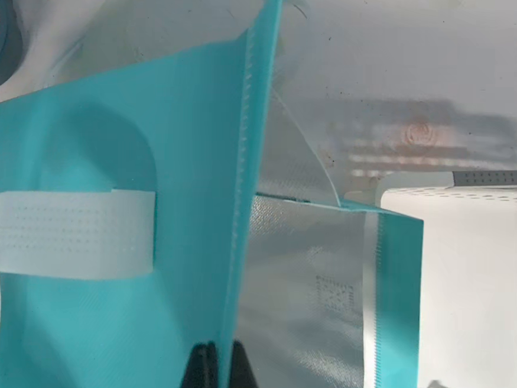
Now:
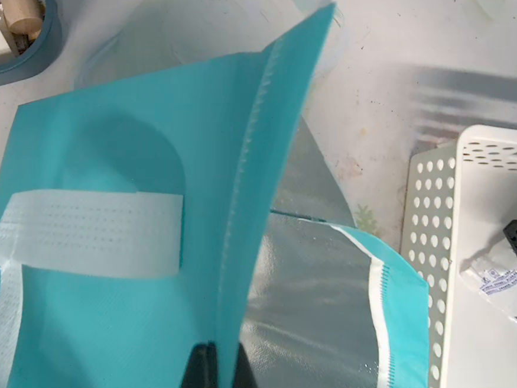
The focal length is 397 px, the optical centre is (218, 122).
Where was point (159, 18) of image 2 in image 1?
[123, 20]
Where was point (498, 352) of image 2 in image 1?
[473, 331]
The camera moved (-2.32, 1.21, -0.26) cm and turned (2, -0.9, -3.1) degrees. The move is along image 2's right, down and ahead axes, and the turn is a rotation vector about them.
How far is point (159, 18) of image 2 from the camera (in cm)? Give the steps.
In image 1: (123, 20)
Lens distortion: small, but non-square pixels can throw off triangulation
Estimated depth: about 38.7 cm
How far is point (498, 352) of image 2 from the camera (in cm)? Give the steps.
In image 1: (473, 331)
Lens distortion: small, but non-square pixels can throw off triangulation
Estimated depth: about 36.9 cm
